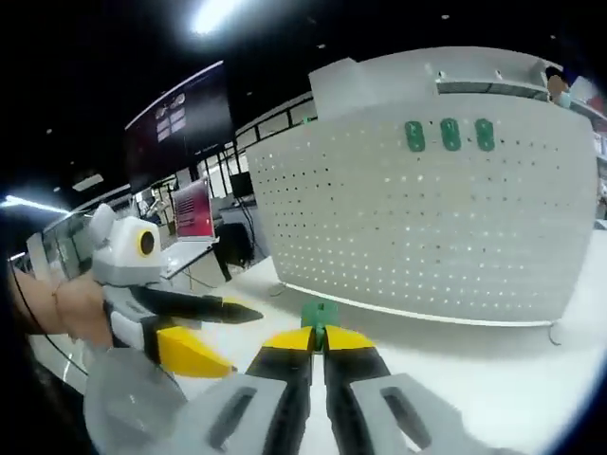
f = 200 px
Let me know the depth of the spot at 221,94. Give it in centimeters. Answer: 49.5 cm
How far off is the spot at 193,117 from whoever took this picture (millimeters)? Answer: 521 mm
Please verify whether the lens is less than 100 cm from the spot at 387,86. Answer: no
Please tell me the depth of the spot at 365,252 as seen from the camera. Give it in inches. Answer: 13.7 in
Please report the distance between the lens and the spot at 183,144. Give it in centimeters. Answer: 55.6 cm
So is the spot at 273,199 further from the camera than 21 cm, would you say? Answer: yes
